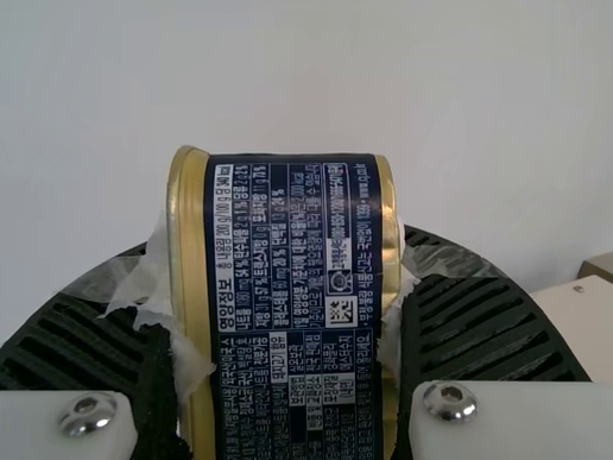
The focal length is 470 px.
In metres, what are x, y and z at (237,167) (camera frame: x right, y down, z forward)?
(-0.015, -0.014, 0.102)

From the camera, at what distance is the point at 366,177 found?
0.102m

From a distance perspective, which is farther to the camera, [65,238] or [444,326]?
[65,238]

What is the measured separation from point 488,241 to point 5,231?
1.651ft

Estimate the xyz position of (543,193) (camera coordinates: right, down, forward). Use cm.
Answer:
(30.7, -4.8, 58.3)

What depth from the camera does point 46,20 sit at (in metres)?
0.288

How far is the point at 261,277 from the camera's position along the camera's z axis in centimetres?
9.9

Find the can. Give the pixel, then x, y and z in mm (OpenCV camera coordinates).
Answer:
(297, 312), at (-2, 18, 100)

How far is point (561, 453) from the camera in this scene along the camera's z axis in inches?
2.34

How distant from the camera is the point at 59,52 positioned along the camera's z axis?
29.8 cm

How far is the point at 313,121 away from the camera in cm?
39.4

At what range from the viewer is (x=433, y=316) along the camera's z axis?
3.66 inches

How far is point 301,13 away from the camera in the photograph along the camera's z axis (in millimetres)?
344

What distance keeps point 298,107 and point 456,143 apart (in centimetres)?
18.1

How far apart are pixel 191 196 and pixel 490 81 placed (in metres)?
0.428

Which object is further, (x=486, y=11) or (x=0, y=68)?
(x=486, y=11)

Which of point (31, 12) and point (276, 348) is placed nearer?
point (276, 348)

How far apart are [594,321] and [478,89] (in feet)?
1.081
